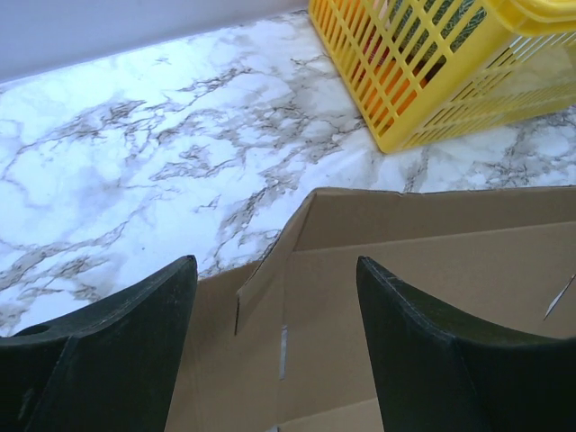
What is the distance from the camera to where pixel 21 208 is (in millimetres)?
327

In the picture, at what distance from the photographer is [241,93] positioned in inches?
17.34

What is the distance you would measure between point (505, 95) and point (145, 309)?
438mm

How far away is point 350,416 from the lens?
318 millimetres

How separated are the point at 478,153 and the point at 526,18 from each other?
0.298m

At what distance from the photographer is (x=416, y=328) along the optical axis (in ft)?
0.262

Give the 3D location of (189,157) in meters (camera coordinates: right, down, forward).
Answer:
(-0.112, -0.070, 0.390)

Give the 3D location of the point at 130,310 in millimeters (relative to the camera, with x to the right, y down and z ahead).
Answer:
(-41, 23, 89)

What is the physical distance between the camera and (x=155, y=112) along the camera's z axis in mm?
400

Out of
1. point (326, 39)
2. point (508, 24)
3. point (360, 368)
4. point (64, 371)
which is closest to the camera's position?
point (64, 371)

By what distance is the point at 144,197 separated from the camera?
1.181ft

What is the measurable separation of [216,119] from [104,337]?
1.224 ft

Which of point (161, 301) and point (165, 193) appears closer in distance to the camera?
point (161, 301)

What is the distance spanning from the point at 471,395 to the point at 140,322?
0.079 m

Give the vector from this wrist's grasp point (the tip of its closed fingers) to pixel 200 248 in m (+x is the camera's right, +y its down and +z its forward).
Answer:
(-0.084, 0.010, 0.205)

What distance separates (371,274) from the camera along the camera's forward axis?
0.123 m

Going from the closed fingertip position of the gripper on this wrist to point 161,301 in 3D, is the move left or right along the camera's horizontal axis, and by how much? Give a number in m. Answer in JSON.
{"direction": "left", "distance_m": 0.034}

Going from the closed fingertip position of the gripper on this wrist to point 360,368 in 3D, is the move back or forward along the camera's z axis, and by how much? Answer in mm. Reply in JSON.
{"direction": "forward", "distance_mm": 136}

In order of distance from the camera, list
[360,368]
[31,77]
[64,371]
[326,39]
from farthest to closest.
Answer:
[326,39] > [31,77] > [360,368] > [64,371]

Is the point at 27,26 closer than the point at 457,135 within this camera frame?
Yes

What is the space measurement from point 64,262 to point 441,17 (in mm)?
400

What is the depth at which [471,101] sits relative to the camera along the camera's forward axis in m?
0.367

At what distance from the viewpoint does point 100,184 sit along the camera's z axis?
0.354 meters

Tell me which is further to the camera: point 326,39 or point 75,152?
point 326,39

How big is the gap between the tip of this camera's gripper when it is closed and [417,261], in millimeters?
112

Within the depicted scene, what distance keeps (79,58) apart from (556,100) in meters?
0.631

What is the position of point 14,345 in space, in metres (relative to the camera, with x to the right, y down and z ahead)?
(-0.043, 0.020, 0.055)
